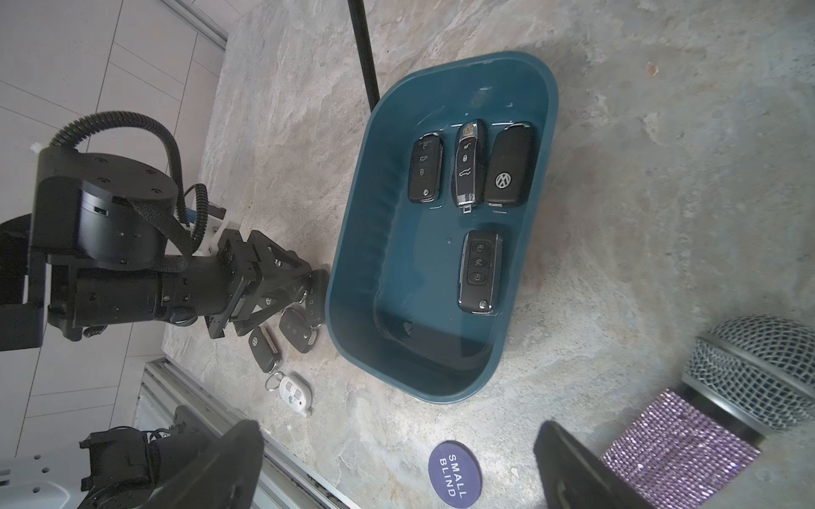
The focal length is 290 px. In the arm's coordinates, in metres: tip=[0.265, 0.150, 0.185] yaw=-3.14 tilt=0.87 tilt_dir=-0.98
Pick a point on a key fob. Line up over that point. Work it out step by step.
Key fob: at (479, 272)
Spot straight below the gripper: (514, 374)
Offset right in the picture ≈ -0.015 m
Offset up in the picture ≈ 0.077 m
Picture right, in the arm's axes = (cos(yaw), sin(yaw)) = (cos(-3.14), sin(-3.14)) = (-1.000, -0.002)
Picture up, in the arm's axes = (-sin(yaw), cos(yaw)) = (0.002, -1.000)
Move = offset right * picture right + offset up * picture up = -0.015 * (-1.000, -0.002) + 0.077 * (0.002, -1.000) = (0.015, -0.077) m
Goal = tip + move = (0.265, 0.150) + (0.015, -0.077) = (0.280, 0.073) m
Distance to move = sqrt(0.015^2 + (-0.077)^2) = 0.078 m
Lined up to begin with (within 0.02 m)? 0.078 >= 0.02, so no
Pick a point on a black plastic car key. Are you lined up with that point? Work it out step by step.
Black plastic car key: at (425, 158)
Spot straight below the gripper: (514, 374)
Offset right in the picture ≈ -0.064 m
Offset up in the picture ≈ 0.194 m
Picture right, in the arm's axes = (cos(yaw), sin(yaw)) = (cos(-3.14), sin(-3.14)) = (-1.000, -0.002)
Picture up, in the arm's axes = (-sin(yaw), cos(yaw)) = (0.002, -1.000)
Move = offset right * picture right + offset up * picture up = -0.064 * (-1.000, -0.002) + 0.194 * (0.002, -1.000) = (0.064, -0.194) m
Goal = tip + move = (0.265, 0.150) + (0.064, -0.194) = (0.329, -0.044) m
Distance to move = sqrt(0.064^2 + (-0.194)^2) = 0.204 m
Lined up (within 0.02 m)? 0.204 >= 0.02, so no
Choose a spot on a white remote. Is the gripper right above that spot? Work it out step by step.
White remote: at (295, 395)
Spot straight below the gripper: (514, 374)
Offset right in the picture ≈ -0.266 m
Offset up in the picture ≈ -0.041 m
Picture right, in the arm's axes = (cos(yaw), sin(yaw)) = (cos(-3.14), sin(-3.14)) = (-1.000, -0.002)
Picture up, in the arm's axes = (-sin(yaw), cos(yaw)) = (0.002, -1.000)
Move = offset right * picture right + offset up * picture up = -0.266 * (-1.000, -0.002) + (-0.041) * (0.002, -1.000) = (0.266, 0.042) m
Goal = tip + move = (0.265, 0.150) + (0.266, 0.042) = (0.531, 0.192) m
Distance to move = sqrt(0.266^2 + 0.042^2) = 0.269 m
Lined up (within 0.02 m)? 0.269 >= 0.02, so no
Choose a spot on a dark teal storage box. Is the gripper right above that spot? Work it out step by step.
Dark teal storage box: at (400, 329)
Spot straight below the gripper: (514, 374)
Offset right in the picture ≈ -0.108 m
Offset up in the picture ≈ 0.034 m
Picture right, in the arm's axes = (cos(yaw), sin(yaw)) = (cos(-3.14), sin(-3.14)) = (-1.000, -0.002)
Picture up, in the arm's axes = (-sin(yaw), cos(yaw)) = (0.002, -1.000)
Move = offset right * picture right + offset up * picture up = -0.108 * (-1.000, -0.002) + 0.034 * (0.002, -1.000) = (0.108, -0.034) m
Goal = tip + move = (0.265, 0.150) + (0.108, -0.034) = (0.373, 0.116) m
Distance to move = sqrt(0.108^2 + (-0.034)^2) = 0.113 m
Lined up (within 0.02 m)? 0.113 >= 0.02, so no
